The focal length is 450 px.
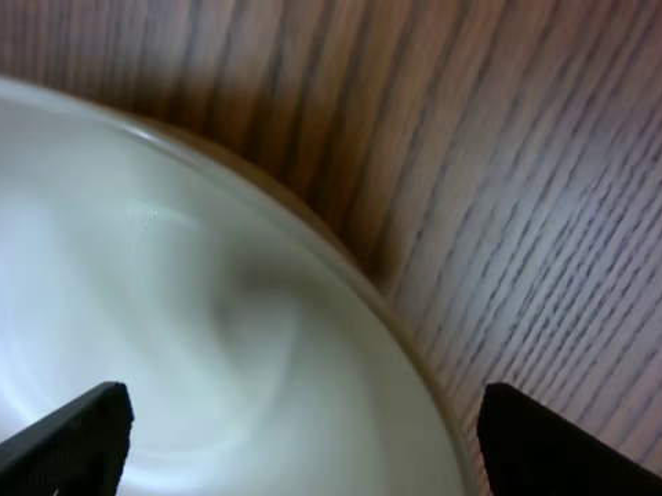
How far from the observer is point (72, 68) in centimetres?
10.7

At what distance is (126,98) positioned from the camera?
0.360ft

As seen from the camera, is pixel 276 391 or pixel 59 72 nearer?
pixel 59 72

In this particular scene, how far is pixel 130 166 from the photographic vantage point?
11.4cm

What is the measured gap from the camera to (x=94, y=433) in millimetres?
79

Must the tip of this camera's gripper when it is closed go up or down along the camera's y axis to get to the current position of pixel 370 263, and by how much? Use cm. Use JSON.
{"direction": "up", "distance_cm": 3.0}

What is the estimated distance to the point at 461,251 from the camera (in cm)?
12.7

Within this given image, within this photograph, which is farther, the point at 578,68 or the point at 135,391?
the point at 135,391

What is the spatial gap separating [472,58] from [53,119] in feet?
0.35

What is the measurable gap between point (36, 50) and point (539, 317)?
0.504 ft

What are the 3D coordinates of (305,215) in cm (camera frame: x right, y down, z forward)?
(-0.7, -0.9, 11.9)

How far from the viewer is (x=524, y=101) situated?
0.11 meters

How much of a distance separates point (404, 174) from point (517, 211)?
32 mm

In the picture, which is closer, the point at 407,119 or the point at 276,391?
the point at 407,119

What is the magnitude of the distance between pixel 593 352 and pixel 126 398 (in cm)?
13.1

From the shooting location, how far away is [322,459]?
0.497ft

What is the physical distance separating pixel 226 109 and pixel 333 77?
0.090 ft

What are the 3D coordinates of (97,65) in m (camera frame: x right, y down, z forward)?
(-0.058, -0.046, 0.107)

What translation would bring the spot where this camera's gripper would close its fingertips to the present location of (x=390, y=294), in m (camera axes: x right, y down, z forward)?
(0.024, -0.021, 0.036)

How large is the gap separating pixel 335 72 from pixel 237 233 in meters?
0.05

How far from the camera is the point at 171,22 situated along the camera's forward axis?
0.343 feet

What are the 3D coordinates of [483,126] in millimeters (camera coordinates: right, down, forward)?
(38, -30, 114)

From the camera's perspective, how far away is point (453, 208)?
0.12 meters

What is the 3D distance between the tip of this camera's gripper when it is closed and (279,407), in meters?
0.05

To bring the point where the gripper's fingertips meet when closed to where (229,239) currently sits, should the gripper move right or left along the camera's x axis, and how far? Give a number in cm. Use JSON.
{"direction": "left", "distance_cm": 2.1}
